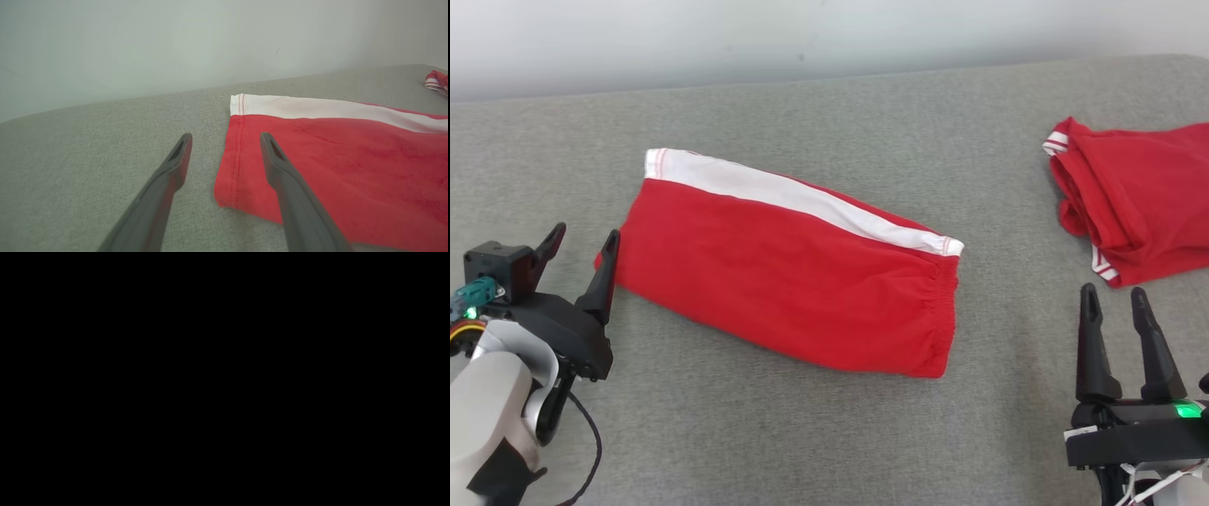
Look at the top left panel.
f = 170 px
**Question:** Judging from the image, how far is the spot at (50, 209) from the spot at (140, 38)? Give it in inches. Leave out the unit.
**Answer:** 13.3

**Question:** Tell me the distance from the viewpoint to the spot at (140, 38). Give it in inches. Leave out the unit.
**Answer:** 13.7

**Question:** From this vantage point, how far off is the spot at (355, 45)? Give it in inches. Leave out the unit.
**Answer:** 19.0

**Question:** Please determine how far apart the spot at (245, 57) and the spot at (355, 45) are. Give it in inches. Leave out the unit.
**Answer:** 13.6

